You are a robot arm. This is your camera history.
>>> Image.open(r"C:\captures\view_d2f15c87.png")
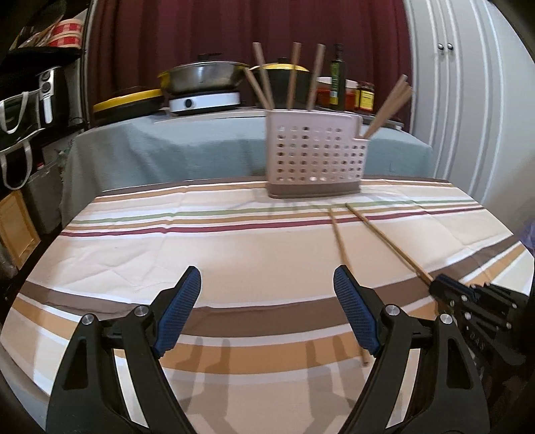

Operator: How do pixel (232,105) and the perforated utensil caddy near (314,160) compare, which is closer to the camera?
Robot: the perforated utensil caddy near (314,160)
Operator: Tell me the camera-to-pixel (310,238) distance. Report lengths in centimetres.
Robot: 25.9 centimetres
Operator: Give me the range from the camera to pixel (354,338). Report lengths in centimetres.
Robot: 13.8 centimetres
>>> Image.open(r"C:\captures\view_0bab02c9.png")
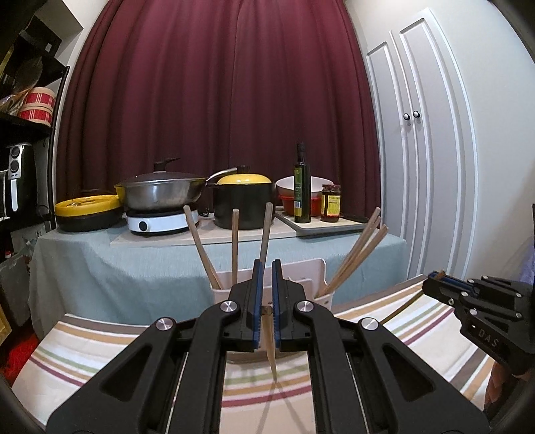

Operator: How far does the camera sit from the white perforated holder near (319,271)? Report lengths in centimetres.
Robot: 34.2 centimetres
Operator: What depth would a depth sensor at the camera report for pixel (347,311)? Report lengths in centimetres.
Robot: 39.4 centimetres
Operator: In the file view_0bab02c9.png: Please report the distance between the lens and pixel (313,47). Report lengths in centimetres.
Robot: 89.0 centimetres
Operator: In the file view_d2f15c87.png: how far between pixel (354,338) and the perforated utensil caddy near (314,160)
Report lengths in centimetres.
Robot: 27.1 centimetres
